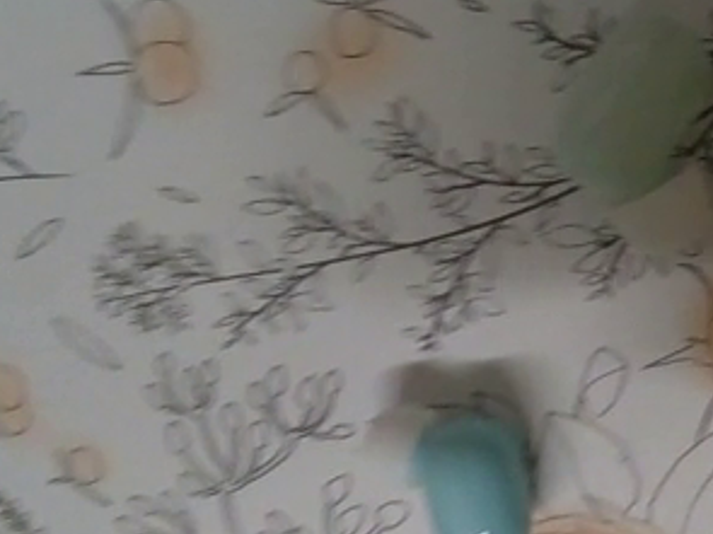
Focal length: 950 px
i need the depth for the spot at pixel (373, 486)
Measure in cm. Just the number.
14.6

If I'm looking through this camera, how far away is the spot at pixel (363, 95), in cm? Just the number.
13.4

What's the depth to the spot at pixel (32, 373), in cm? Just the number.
16.8

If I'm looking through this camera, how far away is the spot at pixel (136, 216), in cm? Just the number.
15.3

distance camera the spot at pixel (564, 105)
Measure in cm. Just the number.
12.3

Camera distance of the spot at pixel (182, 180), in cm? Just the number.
14.8

